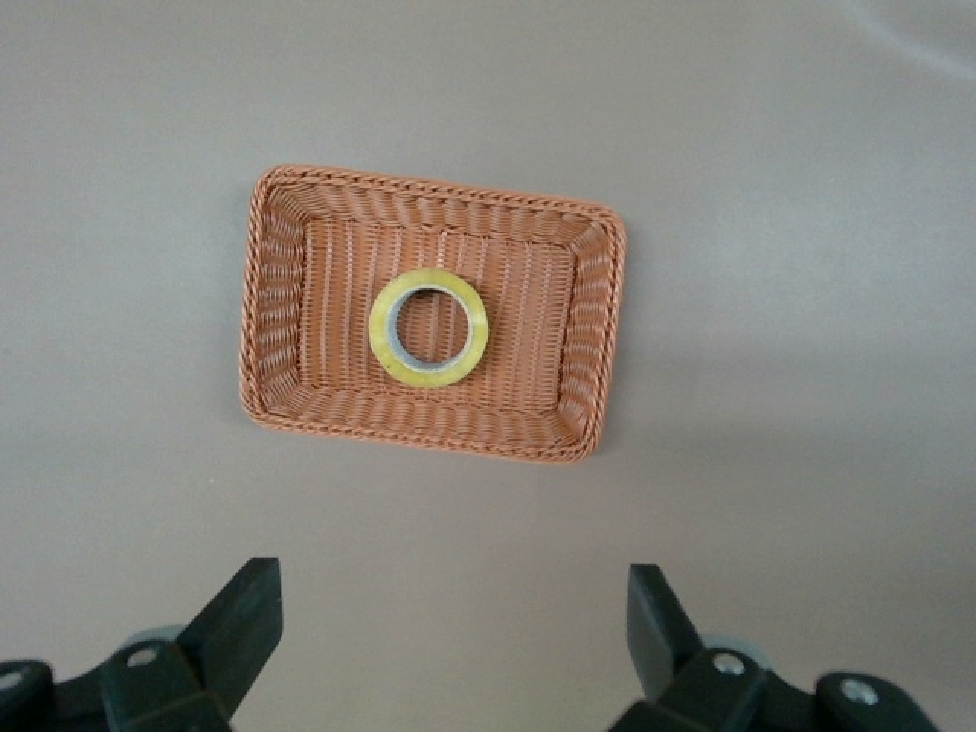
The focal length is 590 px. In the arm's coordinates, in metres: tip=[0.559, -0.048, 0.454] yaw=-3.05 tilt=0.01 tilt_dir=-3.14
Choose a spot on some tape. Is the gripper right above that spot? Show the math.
Tape: pixel (415, 372)
Where the gripper would land: (480, 393)
Offset right in the image ≈ -0.061 m
Offset up in the image ≈ 0.028 m
Image right, in the arm's axes = (cos(yaw), sin(yaw)) = (cos(-3.05), sin(-3.05)) = (-0.996, -0.091)
Image up, in the arm's axes = (-sin(yaw), cos(yaw)) = (0.091, -0.996)
Move = offset right · image right + offset up · image up = -0.061 · (-0.996, -0.091) + 0.028 · (0.091, -0.996) = (0.063, -0.022) m
Target = tip + move = (0.559, -0.048) + (0.063, -0.022) = (0.622, -0.070) m
Length of the move = √(0.063² + (-0.022)²) = 0.067 m
Lined up (within 0.02 m)? 0.067 ≥ 0.02, so no
